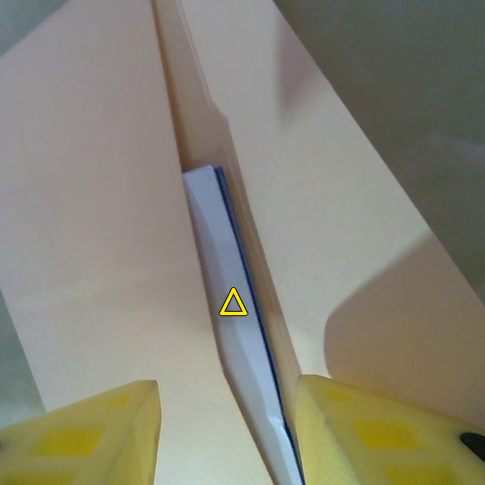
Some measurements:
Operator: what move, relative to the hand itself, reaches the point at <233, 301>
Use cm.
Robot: 0.2 cm to the right / 1.1 cm up / 2.3 cm forward
